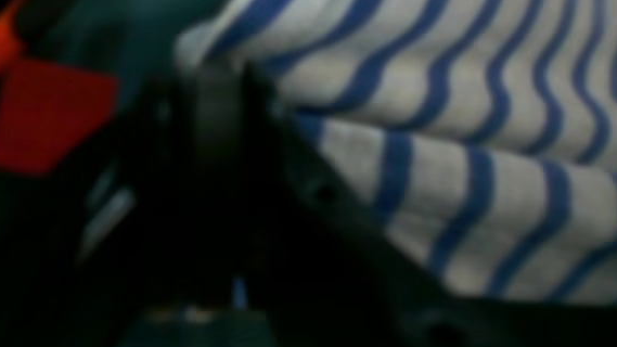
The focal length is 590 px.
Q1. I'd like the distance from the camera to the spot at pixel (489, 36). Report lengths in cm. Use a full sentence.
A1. Relative to the camera, the spot at pixel (489, 36) sits at a depth of 22.7 cm.

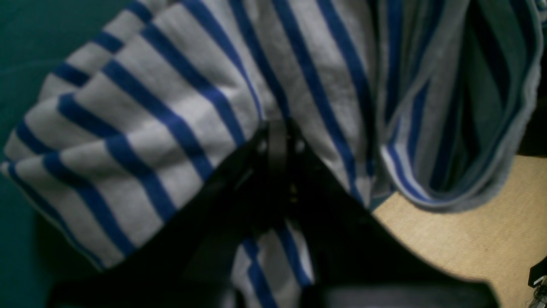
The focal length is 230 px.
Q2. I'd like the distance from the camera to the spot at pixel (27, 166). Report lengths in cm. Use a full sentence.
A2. Relative to the camera, the spot at pixel (27, 166) sits at a depth of 10.8 cm.

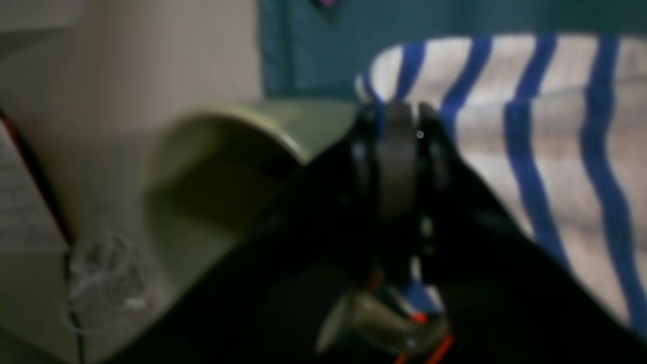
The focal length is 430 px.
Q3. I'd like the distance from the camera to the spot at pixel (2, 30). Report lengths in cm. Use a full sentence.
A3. Relative to the camera, the spot at pixel (2, 30) sits at a depth of 30.5 cm.

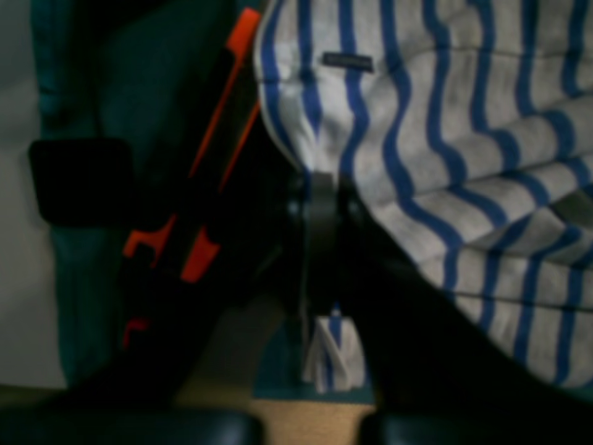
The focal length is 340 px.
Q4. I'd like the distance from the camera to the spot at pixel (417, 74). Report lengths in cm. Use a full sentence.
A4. Relative to the camera, the spot at pixel (417, 74) sits at a depth of 14.8 cm.

